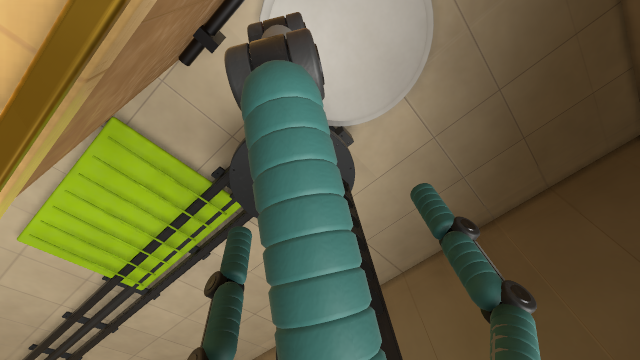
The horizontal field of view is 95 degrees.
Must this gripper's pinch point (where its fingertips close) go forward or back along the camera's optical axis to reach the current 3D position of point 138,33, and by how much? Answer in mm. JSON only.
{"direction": "forward", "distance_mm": 117}

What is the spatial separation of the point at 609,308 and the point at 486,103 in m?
0.903

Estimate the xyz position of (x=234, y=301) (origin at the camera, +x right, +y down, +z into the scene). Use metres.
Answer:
(-0.044, 0.063, 0.152)

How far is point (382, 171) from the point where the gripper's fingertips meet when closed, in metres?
1.200

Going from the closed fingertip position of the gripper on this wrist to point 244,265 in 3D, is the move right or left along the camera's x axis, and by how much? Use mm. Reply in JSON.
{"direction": "left", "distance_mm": 44}

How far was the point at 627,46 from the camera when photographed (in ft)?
3.665

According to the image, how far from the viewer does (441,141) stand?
1.279m

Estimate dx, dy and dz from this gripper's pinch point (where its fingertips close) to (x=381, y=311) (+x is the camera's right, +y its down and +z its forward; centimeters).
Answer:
(13.3, 28.9, 45.3)

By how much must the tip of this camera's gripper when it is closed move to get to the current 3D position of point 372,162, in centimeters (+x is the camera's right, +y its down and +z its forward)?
(23.5, -7.1, 113.0)

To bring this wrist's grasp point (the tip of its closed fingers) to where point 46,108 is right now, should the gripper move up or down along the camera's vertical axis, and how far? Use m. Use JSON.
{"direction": "up", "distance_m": 0.033}

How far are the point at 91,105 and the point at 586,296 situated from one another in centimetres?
166.3

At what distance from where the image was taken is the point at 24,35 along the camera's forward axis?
154mm

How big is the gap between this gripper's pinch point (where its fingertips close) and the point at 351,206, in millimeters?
749

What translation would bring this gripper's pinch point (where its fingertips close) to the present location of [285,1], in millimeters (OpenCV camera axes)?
(-105, -544, 726)

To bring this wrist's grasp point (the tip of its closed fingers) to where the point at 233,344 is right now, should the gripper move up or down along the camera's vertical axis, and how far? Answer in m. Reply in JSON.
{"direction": "down", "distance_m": 0.084}

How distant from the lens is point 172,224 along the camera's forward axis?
134.5 centimetres

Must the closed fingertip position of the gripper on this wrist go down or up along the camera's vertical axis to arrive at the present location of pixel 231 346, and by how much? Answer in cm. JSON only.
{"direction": "down", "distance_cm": 8.4}

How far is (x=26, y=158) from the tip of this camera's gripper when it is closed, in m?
0.197

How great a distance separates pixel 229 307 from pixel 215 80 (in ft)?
3.385

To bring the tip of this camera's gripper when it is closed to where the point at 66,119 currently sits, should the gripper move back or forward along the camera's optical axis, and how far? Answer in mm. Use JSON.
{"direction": "forward", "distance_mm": 25}
